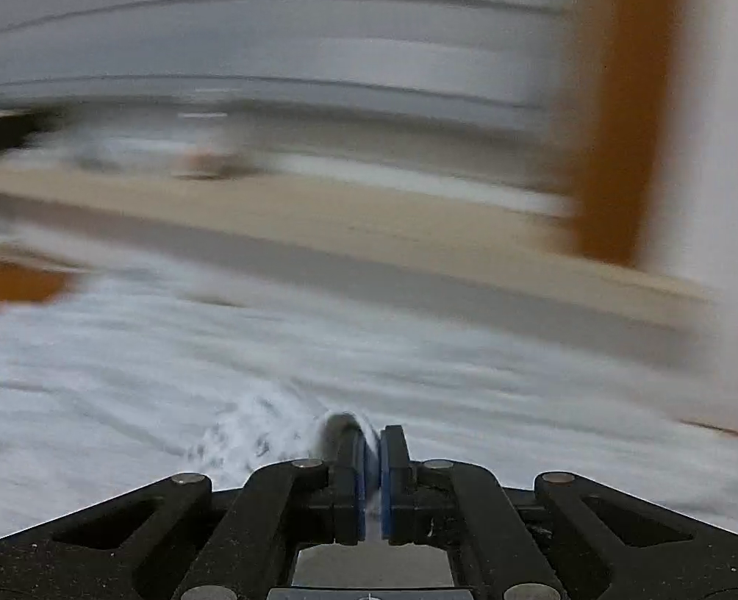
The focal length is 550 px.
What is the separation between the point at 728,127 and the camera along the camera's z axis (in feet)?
1.03

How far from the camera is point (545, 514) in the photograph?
81 millimetres

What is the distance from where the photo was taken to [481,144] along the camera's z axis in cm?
47.5

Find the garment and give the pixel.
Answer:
(251, 442)

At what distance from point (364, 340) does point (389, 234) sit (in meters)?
0.09

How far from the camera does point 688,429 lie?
0.35m

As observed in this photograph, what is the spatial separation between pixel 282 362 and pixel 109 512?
333 mm

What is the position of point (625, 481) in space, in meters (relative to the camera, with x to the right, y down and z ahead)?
(0.161, 0.114, 0.306)

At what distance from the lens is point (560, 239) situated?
37.9 centimetres

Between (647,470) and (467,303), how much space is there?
0.19 m

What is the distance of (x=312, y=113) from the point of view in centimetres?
51.4

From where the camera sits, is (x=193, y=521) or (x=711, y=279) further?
(x=711, y=279)

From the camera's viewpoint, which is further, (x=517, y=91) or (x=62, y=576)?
(x=517, y=91)

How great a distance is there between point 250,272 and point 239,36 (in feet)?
0.78

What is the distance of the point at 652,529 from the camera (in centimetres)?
7.0

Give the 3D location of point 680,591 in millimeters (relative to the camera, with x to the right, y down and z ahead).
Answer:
(38, 35, 52)

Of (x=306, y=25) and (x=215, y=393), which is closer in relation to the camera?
(x=215, y=393)

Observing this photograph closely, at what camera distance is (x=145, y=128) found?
575 millimetres
